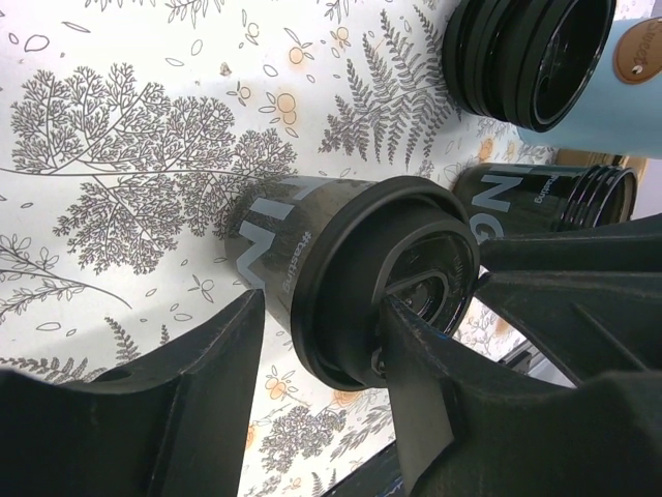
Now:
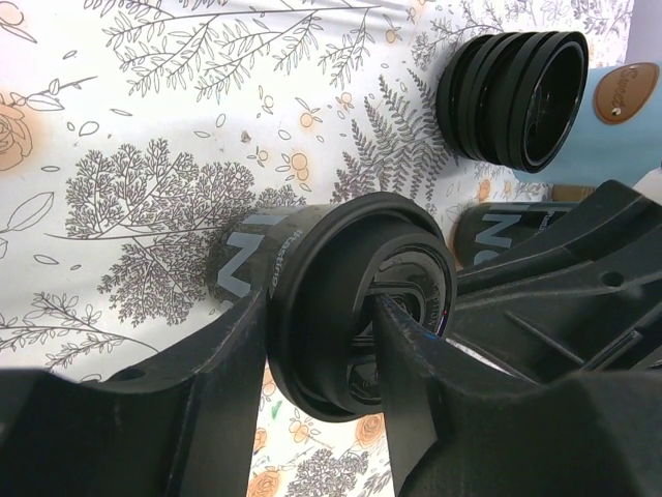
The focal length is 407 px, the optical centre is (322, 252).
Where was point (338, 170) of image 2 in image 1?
[330, 116]
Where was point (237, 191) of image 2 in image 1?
[214, 131]
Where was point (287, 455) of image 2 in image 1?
[262, 410]
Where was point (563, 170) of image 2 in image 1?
[571, 131]
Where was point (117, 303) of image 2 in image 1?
[76, 248]
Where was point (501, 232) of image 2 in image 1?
[499, 195]
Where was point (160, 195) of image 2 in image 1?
[125, 129]
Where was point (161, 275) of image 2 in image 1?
[127, 220]
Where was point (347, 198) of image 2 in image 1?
[337, 148]
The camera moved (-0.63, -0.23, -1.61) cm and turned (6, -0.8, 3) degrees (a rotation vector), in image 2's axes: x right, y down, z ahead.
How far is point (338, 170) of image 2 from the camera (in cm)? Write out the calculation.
Same point in image 1: (330, 116)
Lens distortion: small
With the camera's turn undone = (330, 116) rotated by (-6, 0.8, -3) degrees = (330, 162)
Shift in x = 330 - 338 = -8 px, too small to triangulate
Depth by eye ≈ 25.7 cm
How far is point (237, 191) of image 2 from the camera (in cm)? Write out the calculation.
Same point in image 1: (214, 131)
Lens distortion: small
With the camera's turn undone = (214, 131) rotated by (-6, 0.8, -3) degrees = (218, 182)
Shift in x = 218 - 237 = -19 px
Pixels from centre = 218 - 322 = -104 px
Depth = (focal length * move right - pixels from centre * move ahead) / shift = (407 * (-0.63) - (-104) * (-1.61)) / (-19) = (-256.41 - 167.44) / (-19) = -423.85 / (-19) = 22.3 cm
